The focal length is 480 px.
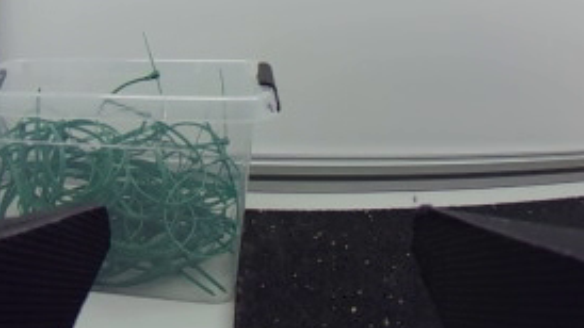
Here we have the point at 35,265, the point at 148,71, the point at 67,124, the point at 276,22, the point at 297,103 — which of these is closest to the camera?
the point at 35,265

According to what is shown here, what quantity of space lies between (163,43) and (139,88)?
0.488ft

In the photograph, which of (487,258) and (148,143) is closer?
(487,258)

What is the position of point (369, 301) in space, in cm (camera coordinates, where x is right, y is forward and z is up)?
(6.3, 37.7, -11.2)

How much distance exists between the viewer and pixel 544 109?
0.67 metres

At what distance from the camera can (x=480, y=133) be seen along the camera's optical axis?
668 millimetres

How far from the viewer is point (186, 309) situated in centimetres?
37.2

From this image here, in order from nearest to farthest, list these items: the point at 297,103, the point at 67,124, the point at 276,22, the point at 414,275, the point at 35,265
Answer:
the point at 35,265 → the point at 67,124 → the point at 414,275 → the point at 276,22 → the point at 297,103

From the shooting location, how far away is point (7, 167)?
12.96 inches

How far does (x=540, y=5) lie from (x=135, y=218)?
606 millimetres

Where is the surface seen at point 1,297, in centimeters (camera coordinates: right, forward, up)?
(-4.5, 6.5, -2.3)

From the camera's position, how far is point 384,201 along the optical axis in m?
0.60

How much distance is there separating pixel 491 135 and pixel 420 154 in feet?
0.39

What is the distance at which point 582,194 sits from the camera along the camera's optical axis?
2.009 feet

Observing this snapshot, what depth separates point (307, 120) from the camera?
2.101ft

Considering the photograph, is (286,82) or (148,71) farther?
(286,82)

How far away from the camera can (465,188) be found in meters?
0.64

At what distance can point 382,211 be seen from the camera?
1.758 feet

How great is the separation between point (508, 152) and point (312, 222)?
0.35 metres

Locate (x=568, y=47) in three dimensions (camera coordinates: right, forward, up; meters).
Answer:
(0.424, 0.636, 0.160)

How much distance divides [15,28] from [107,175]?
0.39m

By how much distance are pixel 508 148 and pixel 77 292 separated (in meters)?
0.70
